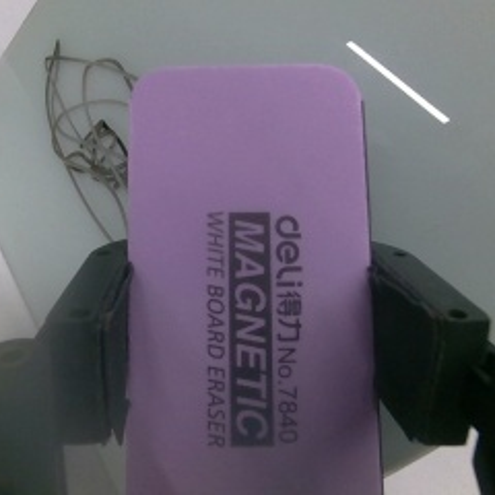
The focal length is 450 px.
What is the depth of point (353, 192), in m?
0.09
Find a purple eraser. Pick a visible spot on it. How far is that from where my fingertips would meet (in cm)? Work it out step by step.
Where the fingertips would meet: pixel (241, 273), depth ≈ 11.2 cm
Purple eraser: pixel (252, 421), depth ≈ 8.4 cm
Ahead = object depth − fingertip depth = 8.4 − 11.2 = -2.8 cm
Right of the fingertips ≈ 0.0 cm
Down from the fingertips ≈ 2.6 cm
Total distance = √(ahead² + right² + down²) = √((-2.8)² + 0.0² + 2.6²) = 3.8 cm
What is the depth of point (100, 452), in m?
0.15
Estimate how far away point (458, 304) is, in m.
0.07
